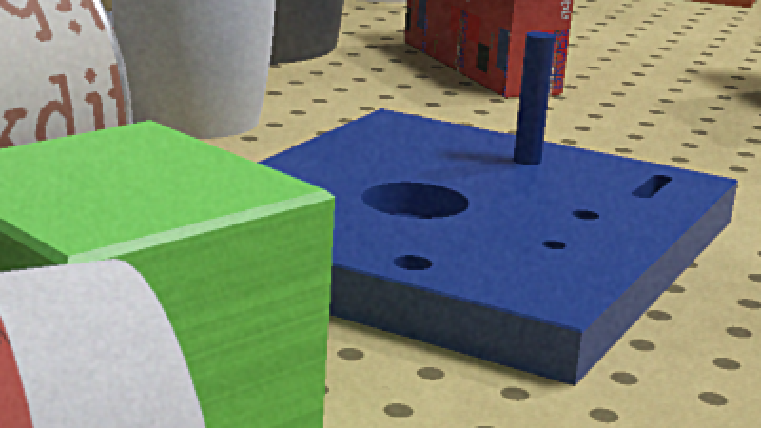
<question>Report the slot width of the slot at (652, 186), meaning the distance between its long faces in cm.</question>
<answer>0.5 centimeters</answer>
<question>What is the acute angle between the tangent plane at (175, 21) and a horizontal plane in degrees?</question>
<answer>88 degrees</answer>
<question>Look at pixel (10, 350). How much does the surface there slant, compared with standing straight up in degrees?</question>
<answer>70 degrees</answer>
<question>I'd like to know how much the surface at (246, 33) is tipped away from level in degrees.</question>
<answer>88 degrees</answer>
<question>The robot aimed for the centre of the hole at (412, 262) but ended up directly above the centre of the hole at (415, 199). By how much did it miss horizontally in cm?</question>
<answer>3.8 centimeters</answer>
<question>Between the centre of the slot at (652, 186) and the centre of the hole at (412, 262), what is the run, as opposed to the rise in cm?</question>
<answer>8.1 centimeters</answer>
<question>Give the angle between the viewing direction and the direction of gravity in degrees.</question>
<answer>70 degrees</answer>
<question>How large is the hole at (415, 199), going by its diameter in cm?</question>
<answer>2.4 centimeters</answer>
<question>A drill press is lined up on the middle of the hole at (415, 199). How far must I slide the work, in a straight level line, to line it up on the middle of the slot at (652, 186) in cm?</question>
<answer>5.9 centimeters</answer>
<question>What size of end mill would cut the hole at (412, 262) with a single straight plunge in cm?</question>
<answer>0.8 centimeters</answer>
